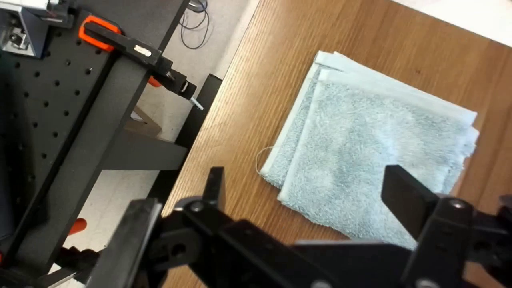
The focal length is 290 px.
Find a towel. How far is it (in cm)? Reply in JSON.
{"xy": [365, 124], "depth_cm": 32.6}
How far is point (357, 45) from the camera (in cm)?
33.8
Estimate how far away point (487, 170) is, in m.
0.323
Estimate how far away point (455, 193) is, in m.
0.321
